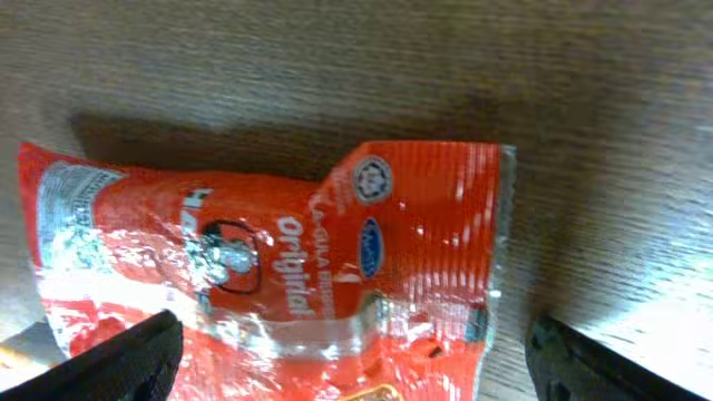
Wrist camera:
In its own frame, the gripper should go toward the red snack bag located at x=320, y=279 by 7 millimetres left and 20 millimetres up.
